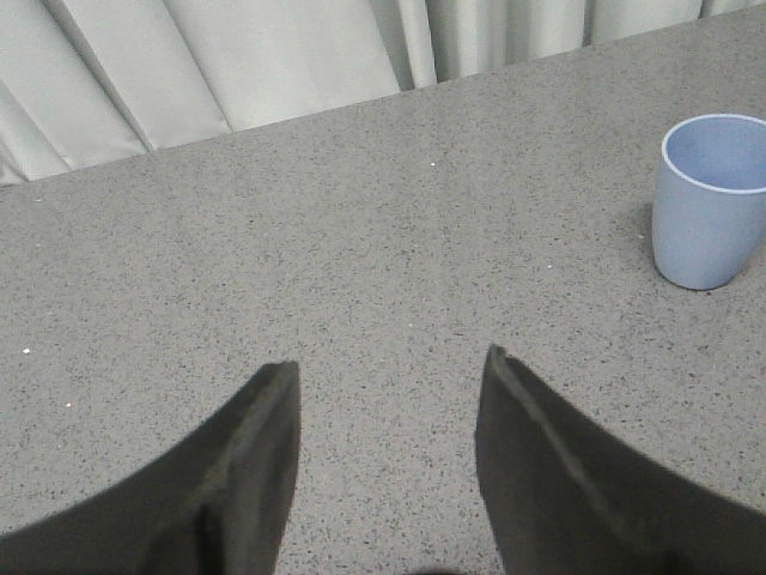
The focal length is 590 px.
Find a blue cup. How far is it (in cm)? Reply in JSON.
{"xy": [709, 212], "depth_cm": 35.5}
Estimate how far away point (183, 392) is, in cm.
43.4
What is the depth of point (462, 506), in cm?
34.8
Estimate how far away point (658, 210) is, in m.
0.40
